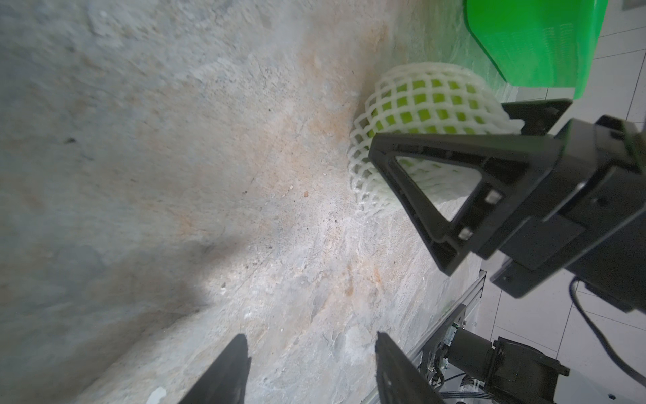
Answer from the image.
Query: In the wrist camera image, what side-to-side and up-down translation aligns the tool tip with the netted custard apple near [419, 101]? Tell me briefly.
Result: 0.063 m right and 0.083 m up.
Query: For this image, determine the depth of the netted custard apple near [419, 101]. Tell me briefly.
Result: Around 0.135 m.
